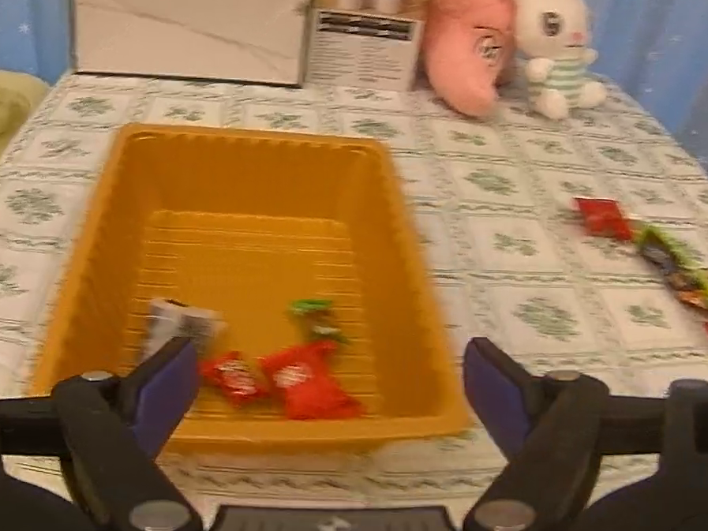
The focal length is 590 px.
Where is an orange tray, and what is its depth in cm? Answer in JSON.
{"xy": [112, 211], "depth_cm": 37.2}
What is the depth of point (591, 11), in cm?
84.0
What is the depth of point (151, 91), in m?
0.619
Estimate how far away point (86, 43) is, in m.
0.611
